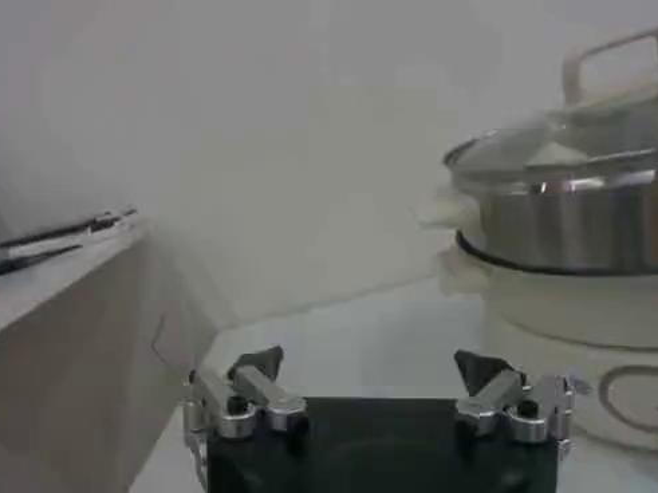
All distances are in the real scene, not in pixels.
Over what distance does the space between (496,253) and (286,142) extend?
0.418 meters

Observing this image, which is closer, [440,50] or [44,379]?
[440,50]

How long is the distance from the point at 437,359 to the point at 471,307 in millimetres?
115

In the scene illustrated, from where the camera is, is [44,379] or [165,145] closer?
[165,145]

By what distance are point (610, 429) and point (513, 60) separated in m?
0.498

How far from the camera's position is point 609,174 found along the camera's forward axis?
0.238 meters

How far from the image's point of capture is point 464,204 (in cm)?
32.8

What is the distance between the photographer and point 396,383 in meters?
0.479

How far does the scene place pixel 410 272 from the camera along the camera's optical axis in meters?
0.710

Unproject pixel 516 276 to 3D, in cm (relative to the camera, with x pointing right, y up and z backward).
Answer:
(13.4, -2.2, -30.9)

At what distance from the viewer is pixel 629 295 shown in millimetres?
260

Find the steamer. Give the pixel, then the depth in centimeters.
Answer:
[621, 220], 24.3 centimeters

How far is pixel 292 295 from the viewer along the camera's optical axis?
737 mm

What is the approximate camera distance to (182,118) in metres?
0.661

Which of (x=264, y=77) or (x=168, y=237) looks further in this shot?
(x=168, y=237)

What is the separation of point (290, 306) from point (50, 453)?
1.853 feet

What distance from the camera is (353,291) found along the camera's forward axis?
28.63 inches

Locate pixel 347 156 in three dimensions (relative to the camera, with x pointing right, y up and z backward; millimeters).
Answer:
(29, 135, -662)
